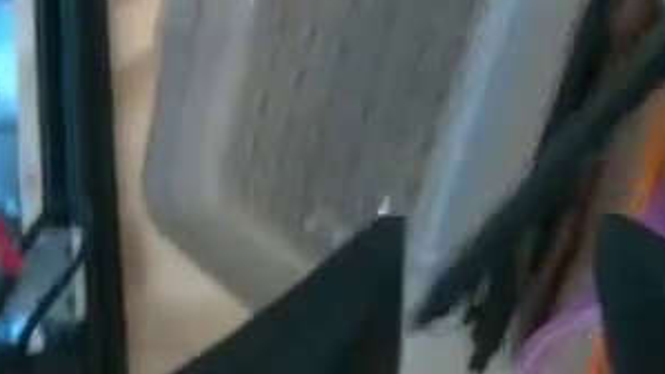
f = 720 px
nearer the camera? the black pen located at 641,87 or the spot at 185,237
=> black pen located at 641,87
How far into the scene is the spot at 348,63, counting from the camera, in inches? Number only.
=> 10.8
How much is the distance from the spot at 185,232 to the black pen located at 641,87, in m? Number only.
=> 0.257
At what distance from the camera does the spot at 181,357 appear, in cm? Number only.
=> 39.8
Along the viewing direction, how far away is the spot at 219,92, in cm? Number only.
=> 35.3
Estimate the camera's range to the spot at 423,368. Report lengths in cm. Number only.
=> 25.5
